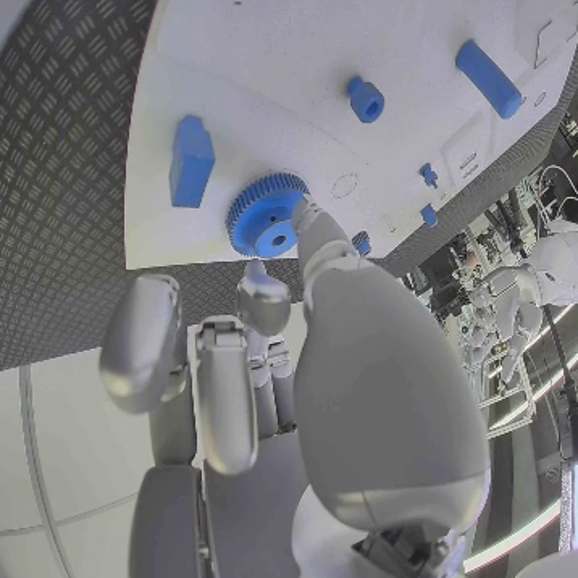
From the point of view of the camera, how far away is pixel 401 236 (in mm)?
335

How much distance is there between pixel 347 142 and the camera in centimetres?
12.2

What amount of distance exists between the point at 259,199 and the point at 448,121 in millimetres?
162

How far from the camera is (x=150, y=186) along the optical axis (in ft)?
0.31

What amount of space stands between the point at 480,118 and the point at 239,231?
0.739 ft

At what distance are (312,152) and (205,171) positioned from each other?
72mm

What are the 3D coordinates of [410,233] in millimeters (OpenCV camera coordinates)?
(212, -81, 341)

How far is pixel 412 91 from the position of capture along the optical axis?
0.10 m

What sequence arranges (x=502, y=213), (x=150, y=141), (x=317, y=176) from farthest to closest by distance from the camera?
1. (x=502, y=213)
2. (x=317, y=176)
3. (x=150, y=141)

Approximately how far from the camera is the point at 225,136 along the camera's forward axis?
91mm

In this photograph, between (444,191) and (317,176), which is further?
(444,191)

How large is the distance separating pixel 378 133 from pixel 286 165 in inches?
2.51

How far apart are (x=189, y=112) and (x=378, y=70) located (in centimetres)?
8.5

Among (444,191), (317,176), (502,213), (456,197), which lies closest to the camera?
(317,176)

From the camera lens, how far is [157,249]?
0.428ft

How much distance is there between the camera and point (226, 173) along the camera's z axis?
0.11 meters

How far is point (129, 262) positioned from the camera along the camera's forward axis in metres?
0.13

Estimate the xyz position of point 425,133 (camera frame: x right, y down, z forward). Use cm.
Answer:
(10.5, -10.2, 13.6)

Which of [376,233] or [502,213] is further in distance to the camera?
[502,213]

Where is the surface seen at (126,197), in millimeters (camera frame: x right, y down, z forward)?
(-82, -37, 91)

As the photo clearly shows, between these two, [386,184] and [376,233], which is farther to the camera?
[376,233]

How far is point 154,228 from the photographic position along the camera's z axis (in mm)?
116
